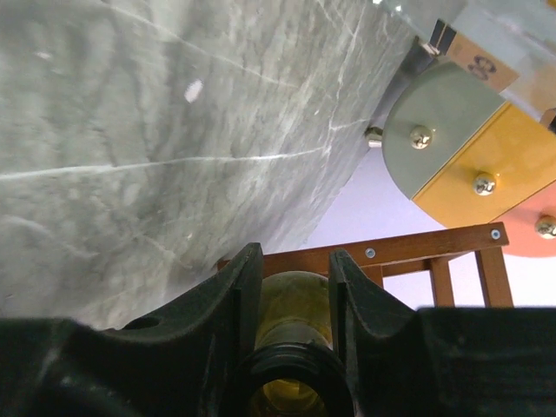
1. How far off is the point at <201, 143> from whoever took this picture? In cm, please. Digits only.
14.3
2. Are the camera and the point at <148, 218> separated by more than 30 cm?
no
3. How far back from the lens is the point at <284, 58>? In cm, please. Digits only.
15.1
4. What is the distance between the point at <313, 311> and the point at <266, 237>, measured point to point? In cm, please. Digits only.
23.5
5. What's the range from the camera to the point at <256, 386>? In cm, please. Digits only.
9.0
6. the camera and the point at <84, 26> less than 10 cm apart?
yes
